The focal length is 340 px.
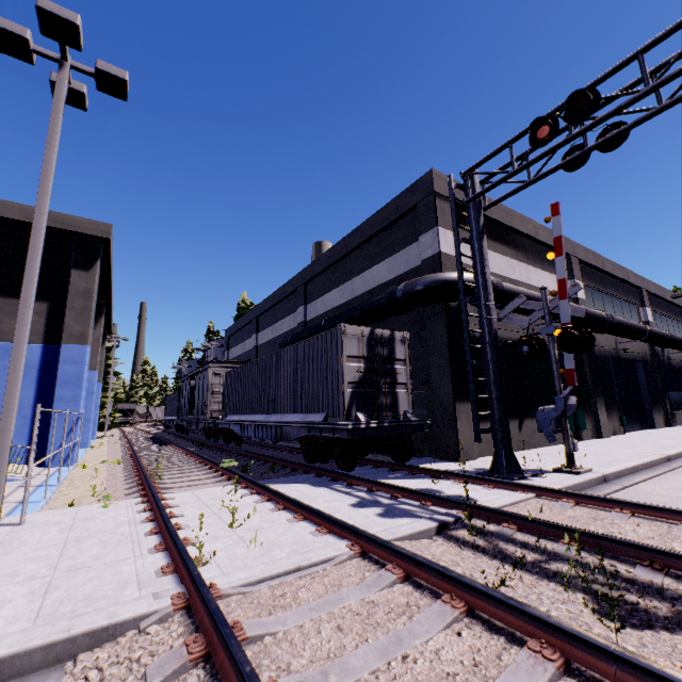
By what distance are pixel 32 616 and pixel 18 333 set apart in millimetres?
5340

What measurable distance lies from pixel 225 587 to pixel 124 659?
97cm

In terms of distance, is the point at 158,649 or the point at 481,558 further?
the point at 481,558

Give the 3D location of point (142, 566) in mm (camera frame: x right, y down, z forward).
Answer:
(-2418, 2742, 4148)

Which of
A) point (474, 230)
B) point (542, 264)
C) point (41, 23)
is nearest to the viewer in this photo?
point (41, 23)

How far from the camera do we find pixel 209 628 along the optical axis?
2.83 metres

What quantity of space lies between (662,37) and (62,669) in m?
12.6

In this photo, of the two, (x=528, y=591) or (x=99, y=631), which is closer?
(x=99, y=631)

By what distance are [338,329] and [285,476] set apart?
4.67m

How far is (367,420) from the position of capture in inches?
348

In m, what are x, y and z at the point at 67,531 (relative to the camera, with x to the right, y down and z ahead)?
(-4.44, 3.09, 5.54)

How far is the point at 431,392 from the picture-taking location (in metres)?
12.7

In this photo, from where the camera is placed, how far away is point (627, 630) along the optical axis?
9.42ft

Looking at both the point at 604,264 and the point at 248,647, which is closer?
the point at 248,647

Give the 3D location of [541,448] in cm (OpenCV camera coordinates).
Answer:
(838, 447, 1423)

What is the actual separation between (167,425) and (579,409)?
39.1 m

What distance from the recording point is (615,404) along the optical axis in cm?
1931

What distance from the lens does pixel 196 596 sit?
3299 mm

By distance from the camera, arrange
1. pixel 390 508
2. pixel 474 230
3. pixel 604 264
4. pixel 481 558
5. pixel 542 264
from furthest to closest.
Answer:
pixel 604 264 > pixel 542 264 > pixel 474 230 > pixel 390 508 > pixel 481 558

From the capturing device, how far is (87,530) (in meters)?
5.55

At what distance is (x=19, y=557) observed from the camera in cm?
452

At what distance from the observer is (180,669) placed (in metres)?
2.50

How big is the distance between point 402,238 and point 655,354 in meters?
22.3
